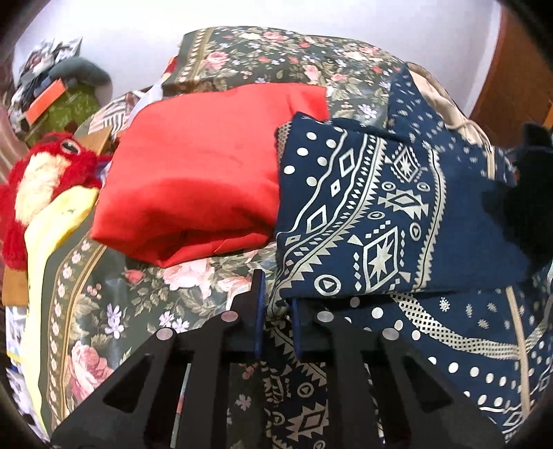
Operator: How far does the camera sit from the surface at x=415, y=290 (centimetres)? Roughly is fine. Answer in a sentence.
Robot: Its depth is about 12 centimeters.
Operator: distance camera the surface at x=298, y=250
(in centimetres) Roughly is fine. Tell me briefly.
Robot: 12 centimeters or so.
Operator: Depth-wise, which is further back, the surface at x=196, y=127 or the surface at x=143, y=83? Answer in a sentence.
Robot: The surface at x=143, y=83 lies farther out.
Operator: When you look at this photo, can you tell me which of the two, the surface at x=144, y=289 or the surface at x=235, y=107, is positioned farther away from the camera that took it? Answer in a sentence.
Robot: The surface at x=235, y=107 is deeper.
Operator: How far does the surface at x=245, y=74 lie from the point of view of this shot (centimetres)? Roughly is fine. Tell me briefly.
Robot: Looks like 30 centimeters.
